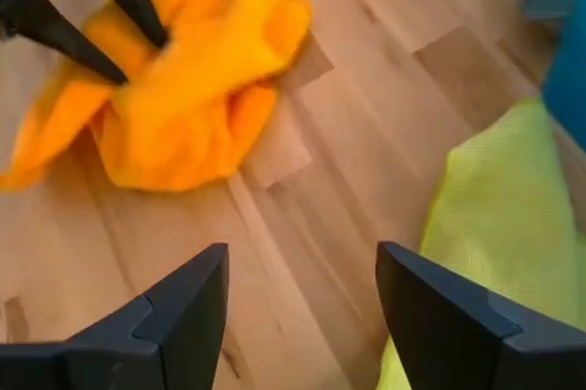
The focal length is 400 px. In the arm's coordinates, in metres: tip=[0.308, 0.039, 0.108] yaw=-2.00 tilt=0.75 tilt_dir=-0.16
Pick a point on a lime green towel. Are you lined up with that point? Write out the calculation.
Lime green towel: at (502, 237)
Where the gripper would land if lowered straight down: (338, 299)
Error right in the image ≈ 0.086 m
Error up in the image ≈ 0.029 m
Image right, in the arm's axes = (cos(yaw), sin(yaw)) = (cos(-2.00), sin(-2.00)) = (-0.416, -0.909)
Image up, in the arm's axes = (-sin(yaw), cos(yaw)) = (0.909, -0.416)
Move = error right × image right + error up × image up = 0.086 × (-0.416, -0.909) + 0.029 × (0.909, -0.416) = (-0.009, -0.090) m
Target = tip + move = (0.308, 0.039) + (-0.009, -0.090) = (0.299, -0.051) m
Length of the move = √((-0.009)² + (-0.090)²) = 0.090 m
Lined up (within 0.02 m)? 0.090 ≥ 0.02, so no
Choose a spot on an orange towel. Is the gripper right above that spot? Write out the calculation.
Orange towel: at (175, 123)
Where the gripper would land if lowered straight down: (338, 299)
Error right in the image ≈ -0.089 m
Error up in the image ≈ 0.104 m
Image right, in the arm's axes = (cos(yaw), sin(yaw)) = (cos(-2.00), sin(-2.00)) = (-0.416, -0.909)
Image up, in the arm's axes = (-sin(yaw), cos(yaw)) = (0.909, -0.416)
Move = error right × image right + error up × image up = -0.089 × (-0.416, -0.909) + 0.104 × (0.909, -0.416) = (0.132, 0.038) m
Target = tip + move = (0.308, 0.039) + (0.132, 0.038) = (0.440, 0.077) m
Length of the move = √(0.132² + 0.038²) = 0.137 m
Lined up (within 0.02 m)? 0.137 ≥ 0.02, so no
